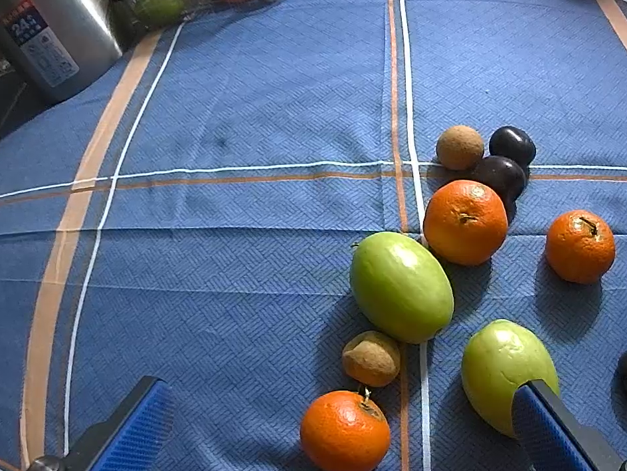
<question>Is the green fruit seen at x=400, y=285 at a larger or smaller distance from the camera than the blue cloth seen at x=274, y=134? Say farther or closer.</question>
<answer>Closer.</answer>
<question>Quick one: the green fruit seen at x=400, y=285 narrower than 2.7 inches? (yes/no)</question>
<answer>Yes.</answer>
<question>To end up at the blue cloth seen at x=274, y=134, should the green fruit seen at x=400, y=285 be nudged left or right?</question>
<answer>Left.</answer>
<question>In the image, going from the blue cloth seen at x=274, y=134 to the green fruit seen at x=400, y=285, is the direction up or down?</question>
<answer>Down.</answer>
